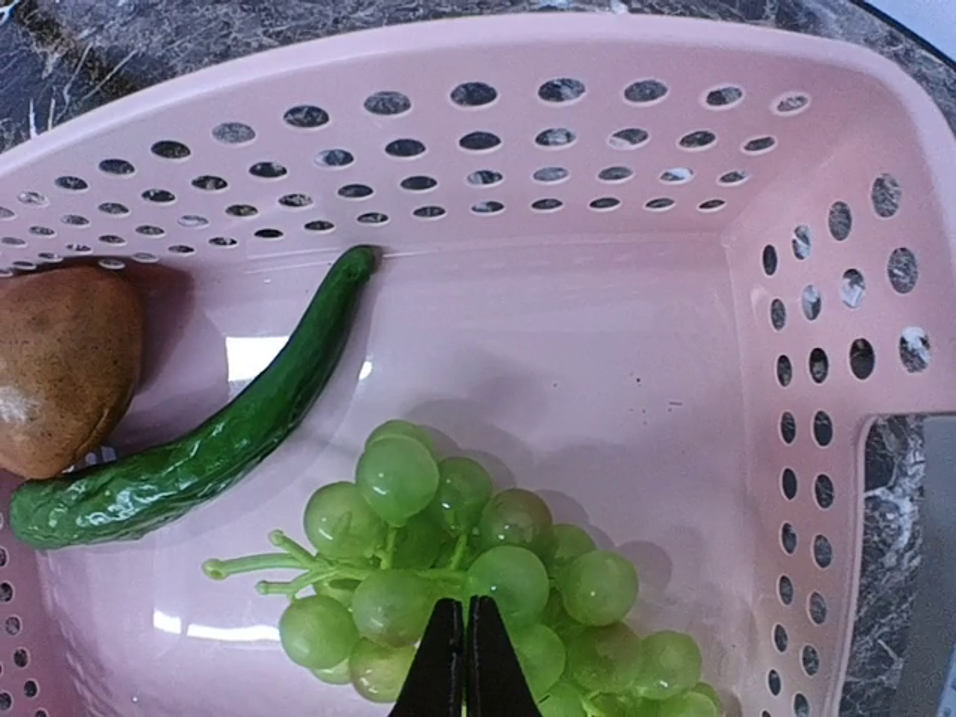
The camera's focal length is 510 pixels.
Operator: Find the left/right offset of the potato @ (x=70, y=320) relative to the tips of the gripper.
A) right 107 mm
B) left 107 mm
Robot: B)
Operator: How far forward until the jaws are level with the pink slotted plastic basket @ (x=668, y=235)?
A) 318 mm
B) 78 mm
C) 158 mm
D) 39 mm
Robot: B)
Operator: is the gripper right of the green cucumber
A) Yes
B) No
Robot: A)
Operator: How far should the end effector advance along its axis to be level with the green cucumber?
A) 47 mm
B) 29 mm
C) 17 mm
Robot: B)
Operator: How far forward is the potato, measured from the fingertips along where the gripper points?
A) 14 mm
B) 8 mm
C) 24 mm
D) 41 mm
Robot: D)
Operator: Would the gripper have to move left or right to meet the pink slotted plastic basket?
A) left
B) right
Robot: B)
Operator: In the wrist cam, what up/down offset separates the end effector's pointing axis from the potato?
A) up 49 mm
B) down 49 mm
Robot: A)
